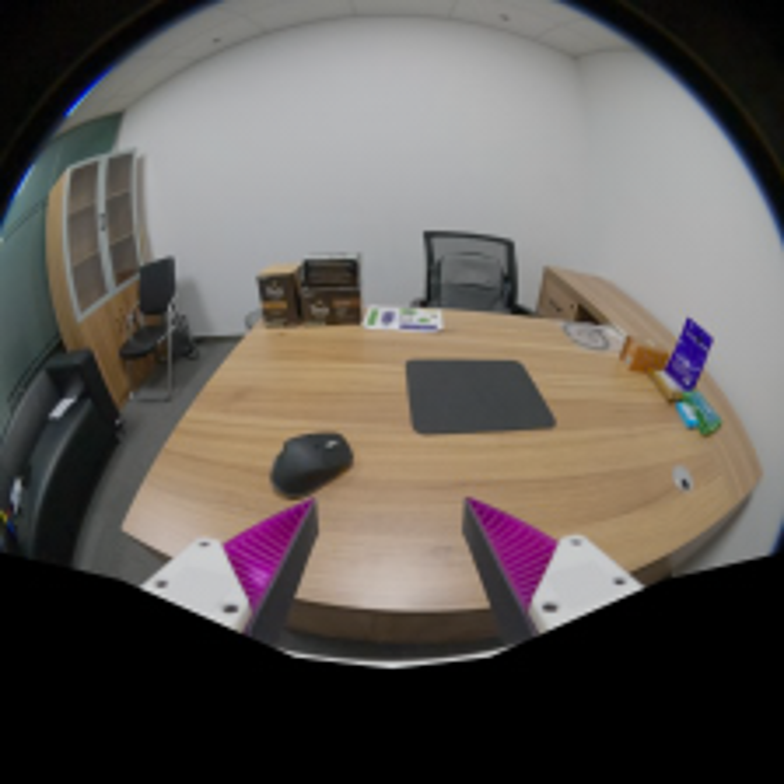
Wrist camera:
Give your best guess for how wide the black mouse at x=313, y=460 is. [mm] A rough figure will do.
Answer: That'd be about 68mm.
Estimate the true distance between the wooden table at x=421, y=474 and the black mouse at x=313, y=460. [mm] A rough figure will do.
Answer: roughly 146mm
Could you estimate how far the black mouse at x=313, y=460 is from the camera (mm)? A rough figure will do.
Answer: Roughly 371mm.
